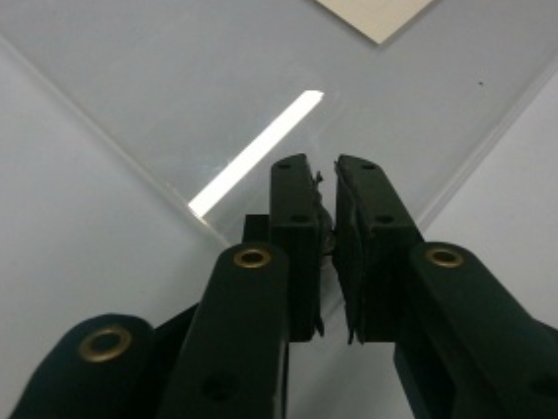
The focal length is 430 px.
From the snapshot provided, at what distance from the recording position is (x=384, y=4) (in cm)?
15.6

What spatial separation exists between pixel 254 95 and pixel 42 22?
0.252 feet

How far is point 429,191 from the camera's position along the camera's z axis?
0.124 meters

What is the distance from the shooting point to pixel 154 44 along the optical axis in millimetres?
143

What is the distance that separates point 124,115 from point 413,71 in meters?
0.095

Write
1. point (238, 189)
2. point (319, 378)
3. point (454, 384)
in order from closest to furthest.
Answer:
point (454, 384) < point (319, 378) < point (238, 189)

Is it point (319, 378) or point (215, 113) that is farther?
point (215, 113)

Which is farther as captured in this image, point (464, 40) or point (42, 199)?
point (464, 40)

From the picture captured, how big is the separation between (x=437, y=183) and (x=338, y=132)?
33mm

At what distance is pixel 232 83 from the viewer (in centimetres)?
13.7

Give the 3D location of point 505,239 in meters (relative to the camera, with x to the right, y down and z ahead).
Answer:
(0.065, 0.008, 0.119)

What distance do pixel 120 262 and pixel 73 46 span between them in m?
0.078

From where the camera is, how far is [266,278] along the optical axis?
0.062 metres

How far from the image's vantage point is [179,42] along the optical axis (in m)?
0.144

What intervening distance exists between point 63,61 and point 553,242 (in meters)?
0.159

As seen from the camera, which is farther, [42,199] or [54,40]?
[54,40]

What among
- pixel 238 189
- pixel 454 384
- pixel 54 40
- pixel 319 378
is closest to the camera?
pixel 454 384

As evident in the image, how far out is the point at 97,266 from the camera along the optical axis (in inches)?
4.35

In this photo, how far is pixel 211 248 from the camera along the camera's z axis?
114 millimetres

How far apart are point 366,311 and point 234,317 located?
0.098 ft

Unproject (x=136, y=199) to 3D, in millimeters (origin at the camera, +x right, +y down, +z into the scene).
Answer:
(-39, -3, 119)

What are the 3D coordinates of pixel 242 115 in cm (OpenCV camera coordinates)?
(-1.1, -2.9, 13.2)

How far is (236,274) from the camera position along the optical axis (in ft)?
0.207
